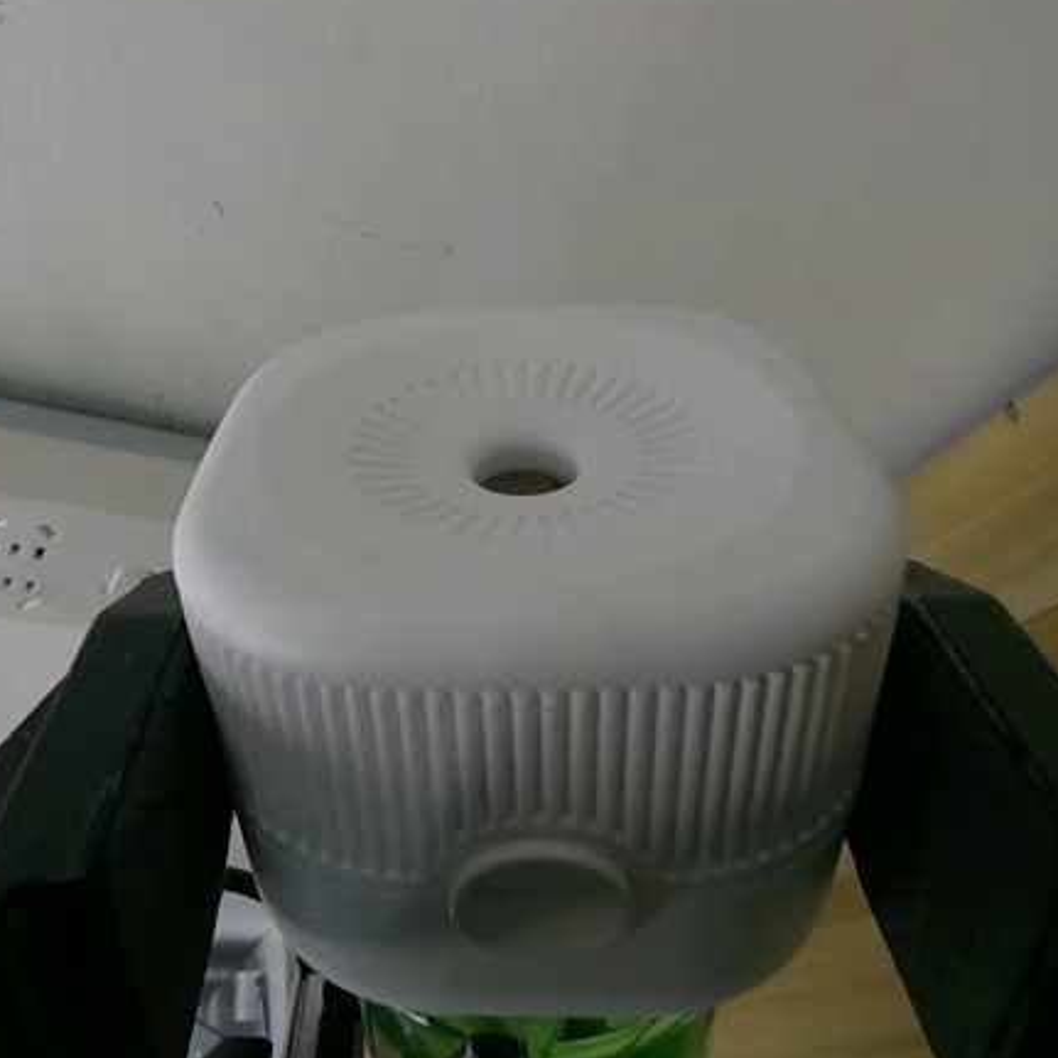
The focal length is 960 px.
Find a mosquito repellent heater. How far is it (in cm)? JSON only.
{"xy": [541, 580], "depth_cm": 6.4}
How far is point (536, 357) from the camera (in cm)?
9.3
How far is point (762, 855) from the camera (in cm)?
7.0
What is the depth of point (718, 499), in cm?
7.1
